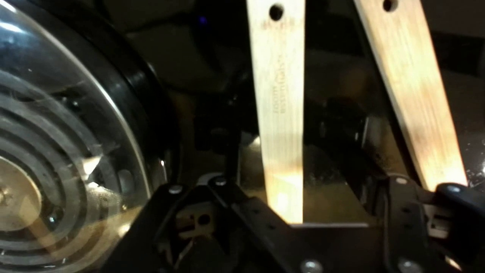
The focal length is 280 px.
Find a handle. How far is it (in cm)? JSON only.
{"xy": [280, 95], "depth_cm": 14.5}
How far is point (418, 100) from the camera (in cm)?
14.3
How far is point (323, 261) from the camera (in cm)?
7.1
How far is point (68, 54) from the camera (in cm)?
11.2
